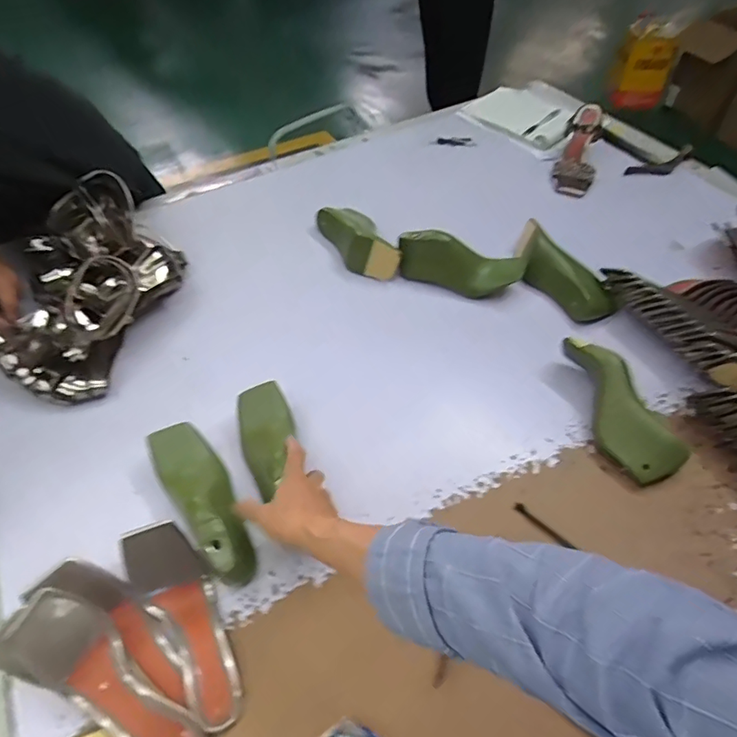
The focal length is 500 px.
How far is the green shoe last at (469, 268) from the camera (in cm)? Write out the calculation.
Edges: (398, 242), (520, 279)
Physical size ≈ 22.2 cm
Size in the image = √((520 − 398)² + (279 − 242)²) = 127 px
Distance = focal length × physical size / size in the image = 500 × 22.2 / 127 = 87.4 cm
